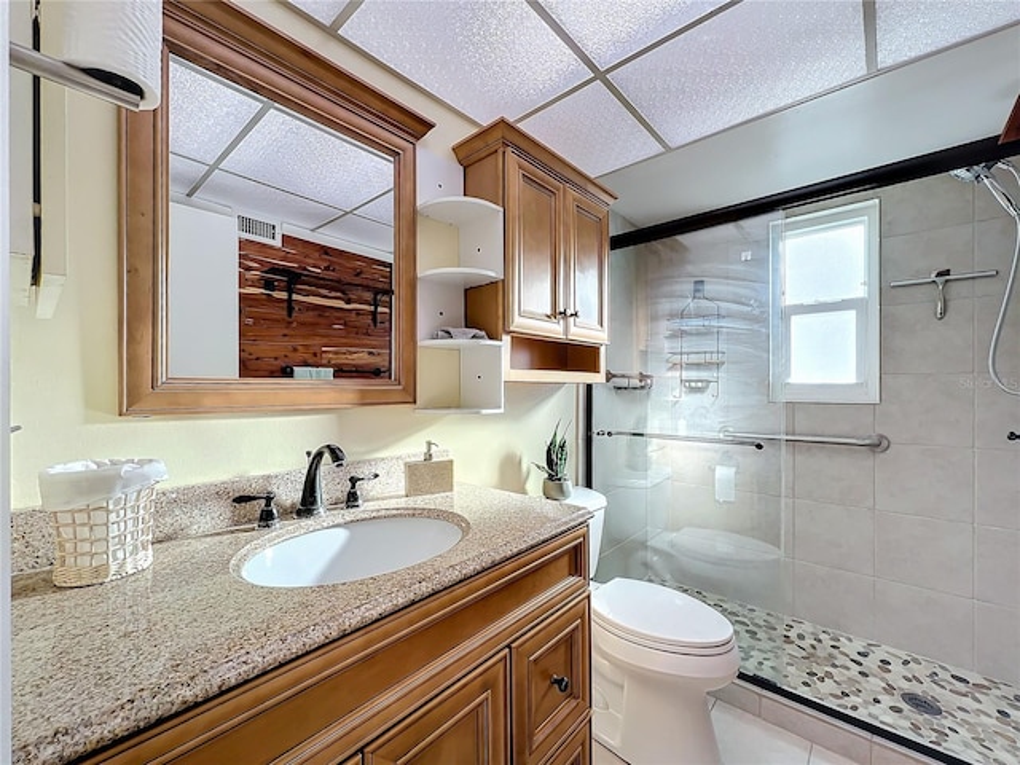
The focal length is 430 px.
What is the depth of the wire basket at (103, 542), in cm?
68.2
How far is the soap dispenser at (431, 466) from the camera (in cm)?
129.6
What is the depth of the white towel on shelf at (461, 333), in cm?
132.9
